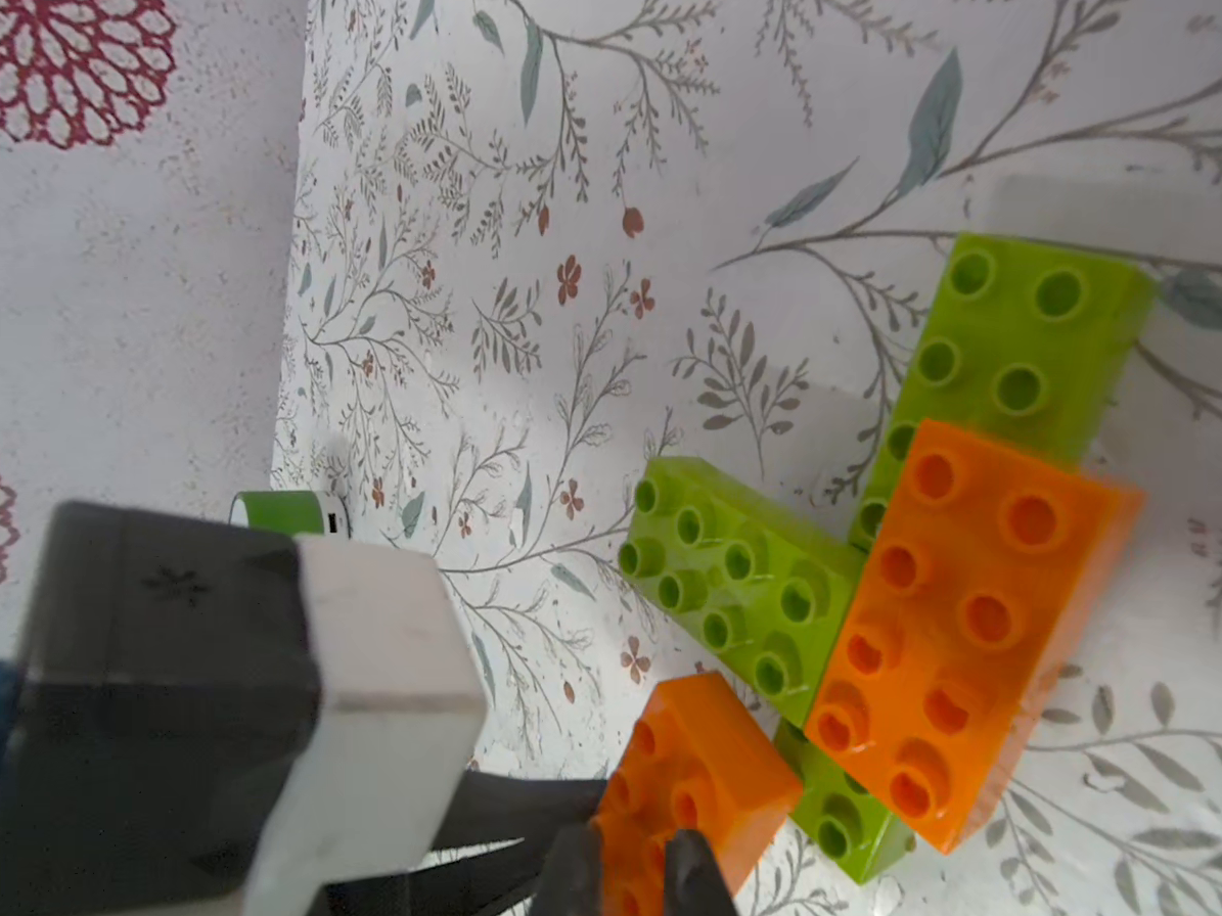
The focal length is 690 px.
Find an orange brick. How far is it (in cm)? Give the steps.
Location: (1003, 534)
Edges: (895, 813), (1033, 458)
Apparent size = sqrt((1033 - 895)**2 + (813 - 458)**2) = 381 px
True size ~ 6.1 cm
Distance from the camera = focal length * true size / apparent size = 690 * 6.1 / 381 = 11.0 cm
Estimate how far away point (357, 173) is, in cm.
44.1
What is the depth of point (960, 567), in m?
0.114
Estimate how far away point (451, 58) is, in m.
0.344
